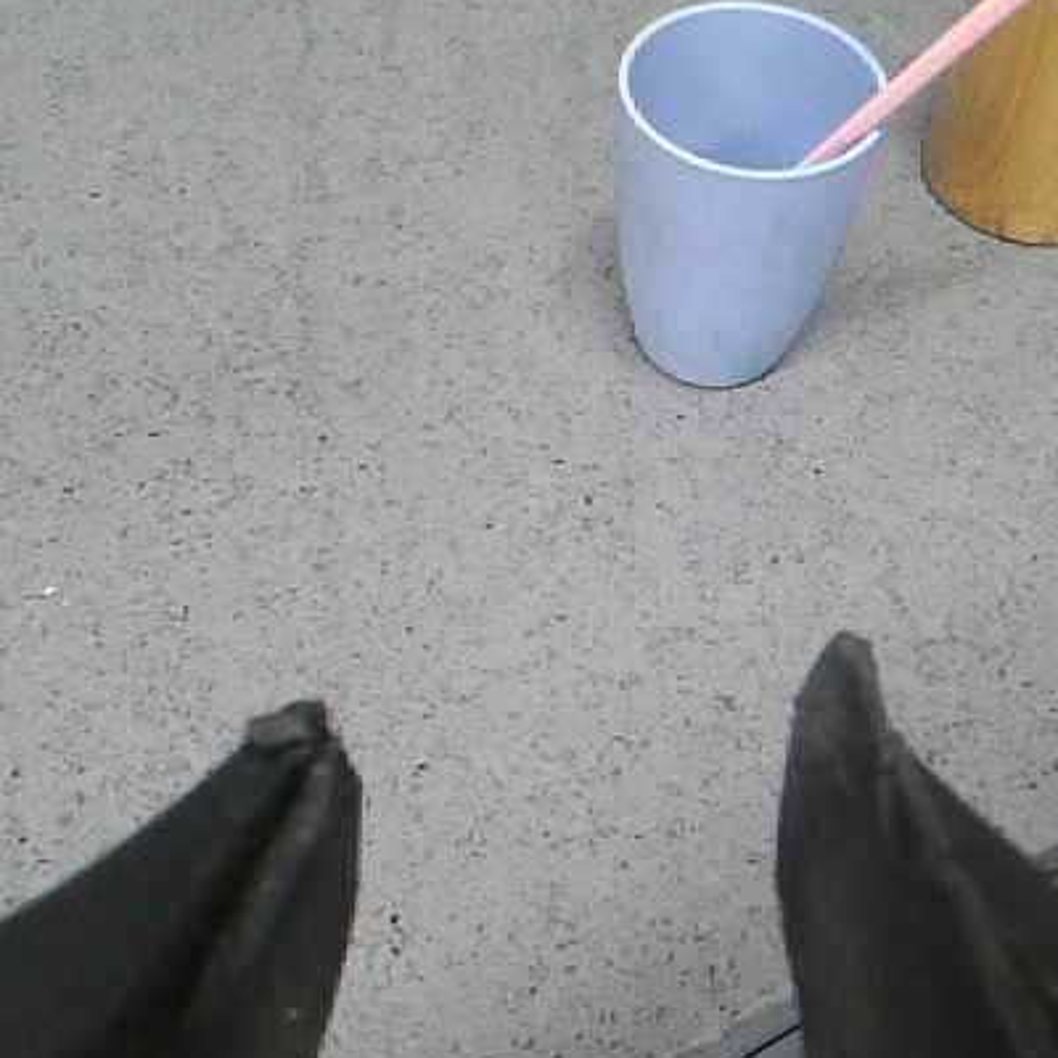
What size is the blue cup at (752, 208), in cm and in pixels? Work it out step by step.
True size: about 11.7 cm
Opposite edges: (752, 3), (752, 379)
Size in pixels = 379 - 3 = 376 px
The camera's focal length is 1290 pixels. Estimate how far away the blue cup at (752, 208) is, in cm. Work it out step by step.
Distance from the camera = focal length * true size / size in pixels = 1290 * 11.7 / 376 = 40.1 cm
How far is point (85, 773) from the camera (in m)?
0.357
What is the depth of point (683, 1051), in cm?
32.2
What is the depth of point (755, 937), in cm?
33.8
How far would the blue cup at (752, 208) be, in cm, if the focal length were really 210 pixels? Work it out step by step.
Distance from the camera = focal length * true size / size in pixels = 210 * 11.7 / 376 = 6.5 cm
